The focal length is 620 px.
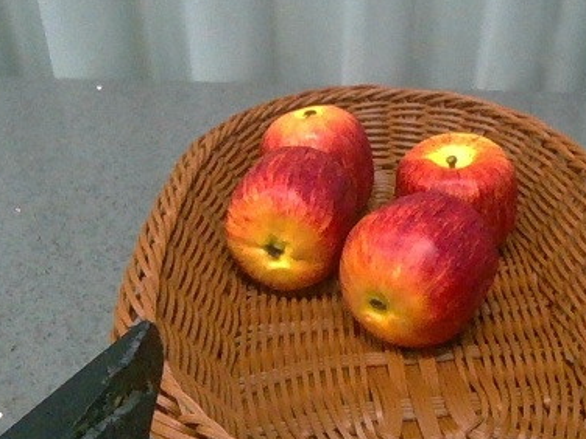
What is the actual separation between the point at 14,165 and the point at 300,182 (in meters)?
0.30

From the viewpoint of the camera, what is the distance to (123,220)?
0.43 meters

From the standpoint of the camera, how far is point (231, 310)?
12.52 inches

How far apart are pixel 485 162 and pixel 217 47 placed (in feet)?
1.33

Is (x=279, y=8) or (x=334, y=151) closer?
(x=334, y=151)

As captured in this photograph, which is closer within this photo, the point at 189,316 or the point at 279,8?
the point at 189,316

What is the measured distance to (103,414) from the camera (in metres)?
0.08

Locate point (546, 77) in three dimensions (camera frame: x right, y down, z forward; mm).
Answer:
(277, -156, 654)

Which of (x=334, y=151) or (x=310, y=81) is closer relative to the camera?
(x=334, y=151)

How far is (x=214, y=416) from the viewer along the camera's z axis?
0.23 metres

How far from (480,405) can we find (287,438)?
0.08 metres

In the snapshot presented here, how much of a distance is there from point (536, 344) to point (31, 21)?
64.0 cm

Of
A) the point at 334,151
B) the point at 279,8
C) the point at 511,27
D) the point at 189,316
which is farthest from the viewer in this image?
the point at 279,8

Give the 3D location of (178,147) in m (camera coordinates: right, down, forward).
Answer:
(-0.094, -0.060, 0.526)

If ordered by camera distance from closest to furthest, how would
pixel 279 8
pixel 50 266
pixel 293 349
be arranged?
pixel 293 349 < pixel 50 266 < pixel 279 8

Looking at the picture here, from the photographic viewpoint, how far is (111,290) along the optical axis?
363 mm

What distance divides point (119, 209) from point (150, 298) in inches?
8.26

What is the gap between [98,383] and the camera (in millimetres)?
85

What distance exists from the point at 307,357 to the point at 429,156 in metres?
0.13

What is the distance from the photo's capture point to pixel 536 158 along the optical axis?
372mm

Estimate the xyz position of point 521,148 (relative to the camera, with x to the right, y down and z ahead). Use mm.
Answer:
(146, -45, 386)

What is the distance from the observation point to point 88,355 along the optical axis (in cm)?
31.9

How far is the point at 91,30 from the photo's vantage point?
670 mm
